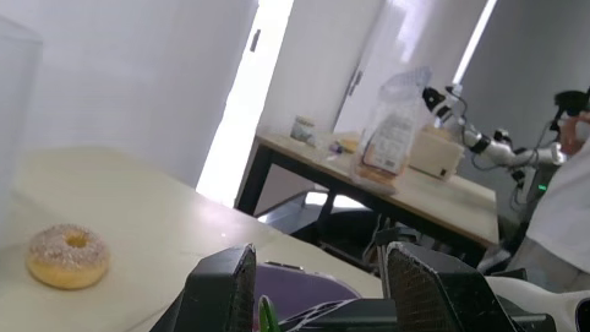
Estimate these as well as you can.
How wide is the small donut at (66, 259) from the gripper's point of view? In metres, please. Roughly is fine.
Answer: 0.07 metres
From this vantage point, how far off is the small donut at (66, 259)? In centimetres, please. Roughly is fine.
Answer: 45 centimetres
